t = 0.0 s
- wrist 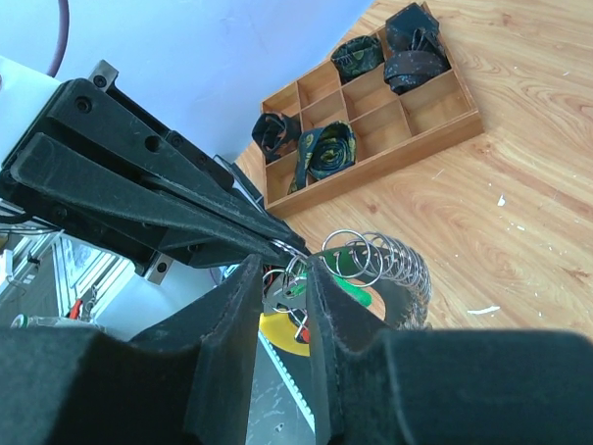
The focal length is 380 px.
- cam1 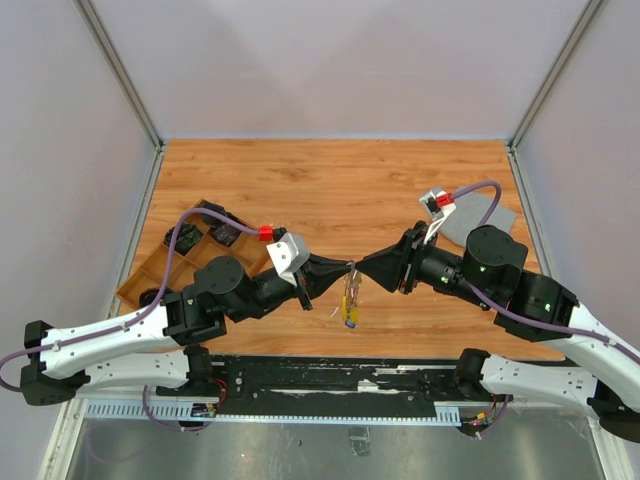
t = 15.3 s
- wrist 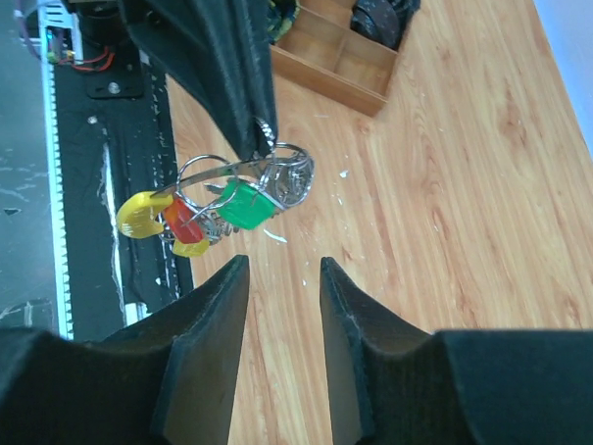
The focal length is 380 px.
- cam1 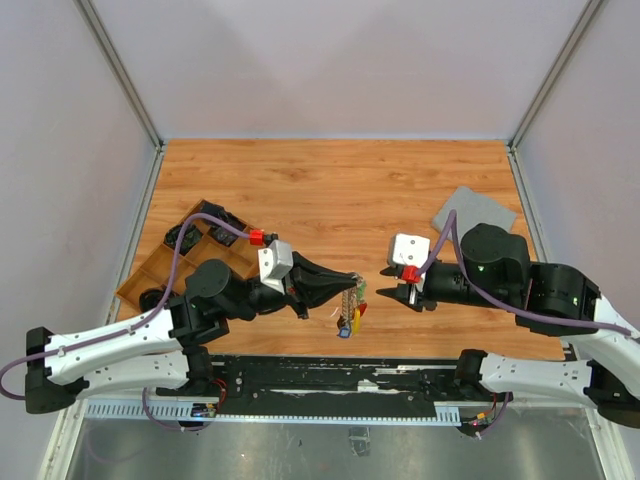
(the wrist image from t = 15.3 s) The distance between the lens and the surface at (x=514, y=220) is sixty centimetres.
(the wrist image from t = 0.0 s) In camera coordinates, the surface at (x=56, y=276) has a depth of one hundred nine centimetres.
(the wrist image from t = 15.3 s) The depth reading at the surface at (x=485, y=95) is sixty-five centimetres.
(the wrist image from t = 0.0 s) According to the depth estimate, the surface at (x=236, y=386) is ten centimetres from the camera.
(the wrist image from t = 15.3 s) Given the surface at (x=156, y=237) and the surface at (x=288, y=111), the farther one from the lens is the surface at (x=288, y=111).
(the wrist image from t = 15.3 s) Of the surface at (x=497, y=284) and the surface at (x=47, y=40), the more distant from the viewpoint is the surface at (x=497, y=284).
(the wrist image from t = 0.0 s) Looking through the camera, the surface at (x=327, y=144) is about sixty-one centimetres away.
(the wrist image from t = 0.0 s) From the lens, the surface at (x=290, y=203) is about sixty-three centimetres away.
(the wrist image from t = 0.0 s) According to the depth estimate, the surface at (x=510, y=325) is forty-one centimetres from the camera.
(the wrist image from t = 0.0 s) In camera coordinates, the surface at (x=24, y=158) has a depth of fifteen centimetres.
